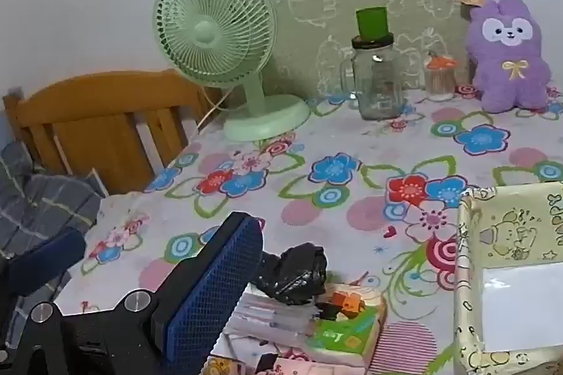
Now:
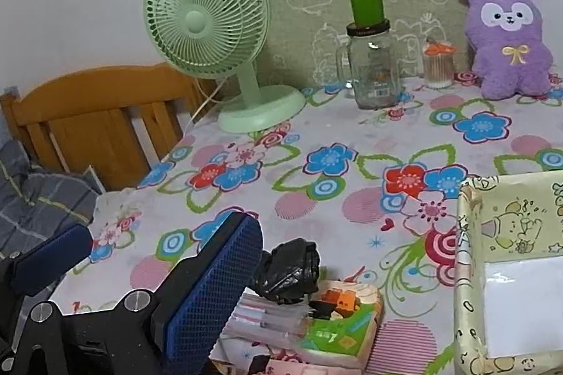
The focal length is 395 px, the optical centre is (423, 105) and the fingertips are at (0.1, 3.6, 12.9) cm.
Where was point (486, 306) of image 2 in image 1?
[484, 309]
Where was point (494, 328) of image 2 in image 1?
[491, 330]
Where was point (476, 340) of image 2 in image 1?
[474, 337]
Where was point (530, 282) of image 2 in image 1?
[525, 287]
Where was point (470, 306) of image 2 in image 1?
[468, 306]
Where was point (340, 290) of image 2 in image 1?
[345, 293]
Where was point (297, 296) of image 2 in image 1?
[305, 297]
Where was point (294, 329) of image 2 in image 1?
[303, 329]
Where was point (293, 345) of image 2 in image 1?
[301, 344]
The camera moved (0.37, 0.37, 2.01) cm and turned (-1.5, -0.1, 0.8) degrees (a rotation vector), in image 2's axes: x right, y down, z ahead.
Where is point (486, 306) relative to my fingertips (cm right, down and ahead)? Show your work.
Match in image 1: (484, 309)
Lens distortion: too large to triangulate
Depth ≈ 27.7 cm
Right of the camera ≈ 4.9 cm
Down from the camera ≈ 15.7 cm
Offset = (right, down, depth) - fingertips = (4.9, 15.7, 27.7) - (0.1, 3.6, 12.9) = (4.8, 12.1, 14.8) cm
Between the fingers? no
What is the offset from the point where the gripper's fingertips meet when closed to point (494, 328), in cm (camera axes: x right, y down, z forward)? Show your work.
Match in image 1: (491, 330)
Lens distortion: too large to triangulate
Depth ≈ 25.8 cm
Right of the camera ≈ 5.3 cm
Down from the camera ≈ 16.7 cm
Offset = (right, down, depth) - fingertips = (5.3, 16.7, 25.8) - (0.1, 3.6, 12.9) = (5.2, 13.1, 12.9) cm
Between the fingers? no
